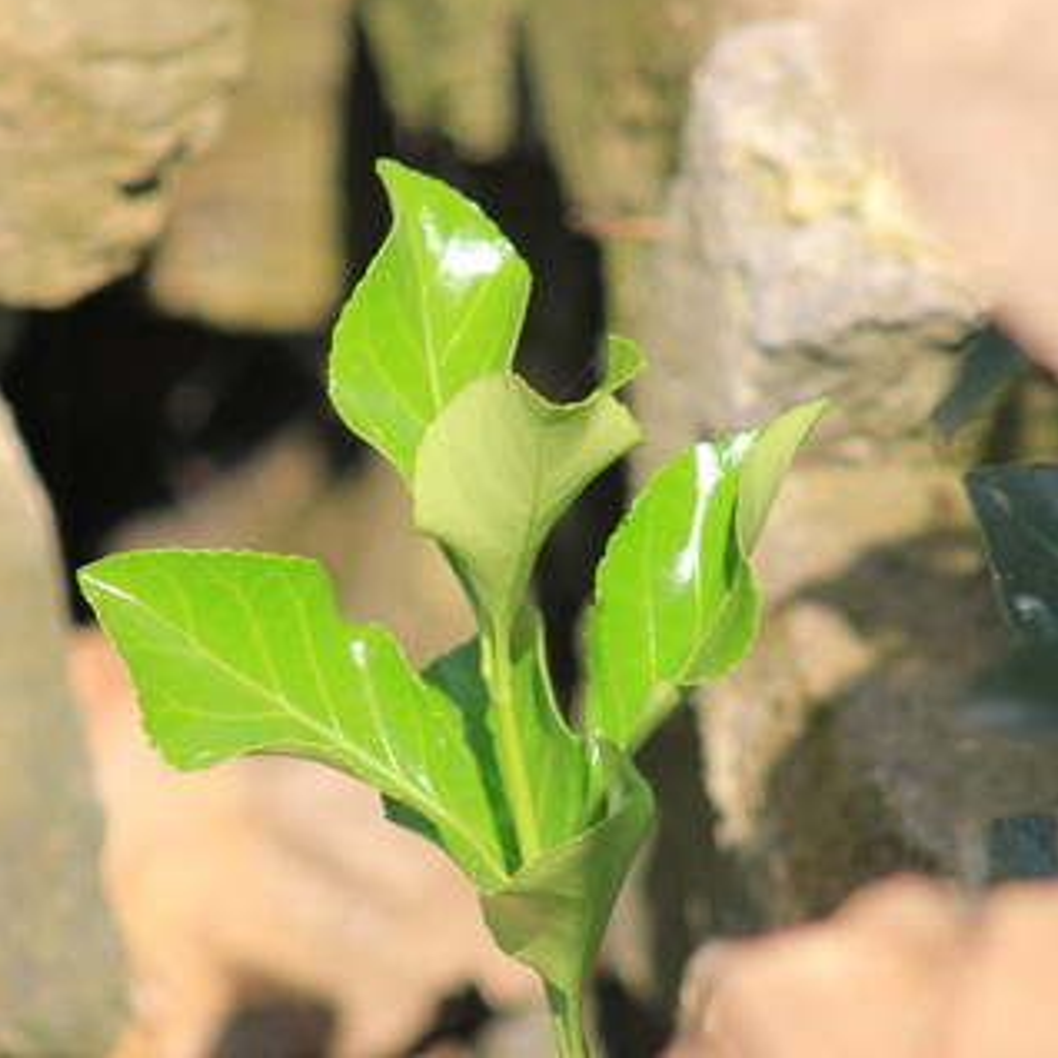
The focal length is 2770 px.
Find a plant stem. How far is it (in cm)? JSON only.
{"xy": [510, 740], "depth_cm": 31.6}
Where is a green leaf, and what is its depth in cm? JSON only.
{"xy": [287, 683], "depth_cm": 31.4}
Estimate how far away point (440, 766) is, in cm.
32.1
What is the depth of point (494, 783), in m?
0.327
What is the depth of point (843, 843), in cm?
38.5
